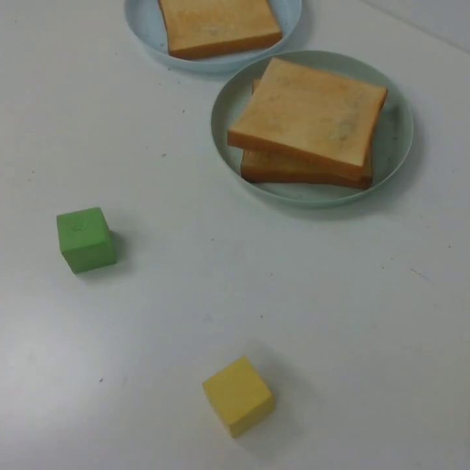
Which one is farther, camera-wise: the yellow cube located at [239, 397] or the top slice located at [312, 111]?
(A) the top slice
(B) the yellow cube

A

Would the top slice located at [312, 111] make it through a 2 inches-wide passage?
(A) No
(B) Yes

A

What's the camera depth reading for the green cube located at [85, 243]?
(A) 18 inches
(B) 12 inches

A

